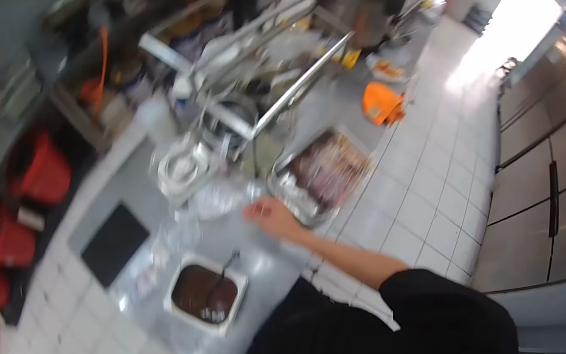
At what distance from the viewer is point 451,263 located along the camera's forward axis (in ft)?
5.047

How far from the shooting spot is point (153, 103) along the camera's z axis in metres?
0.760

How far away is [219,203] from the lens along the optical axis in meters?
0.701

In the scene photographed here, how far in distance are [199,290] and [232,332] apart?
14.5 cm

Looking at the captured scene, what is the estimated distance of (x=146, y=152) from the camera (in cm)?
74.4

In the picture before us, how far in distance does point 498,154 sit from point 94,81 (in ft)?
11.707

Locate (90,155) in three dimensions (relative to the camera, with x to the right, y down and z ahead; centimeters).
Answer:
(-147.4, -19.1, 153.3)

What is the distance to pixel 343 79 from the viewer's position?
40.08 inches

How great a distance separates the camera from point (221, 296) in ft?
1.943

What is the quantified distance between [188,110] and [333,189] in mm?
544

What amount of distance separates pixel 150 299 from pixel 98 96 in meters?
1.484

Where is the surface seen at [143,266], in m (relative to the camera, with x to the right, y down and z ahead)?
(-0.414, 0.256, 0.632)

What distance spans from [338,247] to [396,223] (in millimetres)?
1374

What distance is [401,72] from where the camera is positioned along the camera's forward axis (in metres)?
1.061

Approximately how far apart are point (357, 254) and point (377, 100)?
2.137ft

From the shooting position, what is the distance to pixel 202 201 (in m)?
0.696

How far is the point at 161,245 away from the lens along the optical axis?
2.185 feet

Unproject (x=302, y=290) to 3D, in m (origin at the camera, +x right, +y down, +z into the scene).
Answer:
(0.061, 0.361, 0.753)
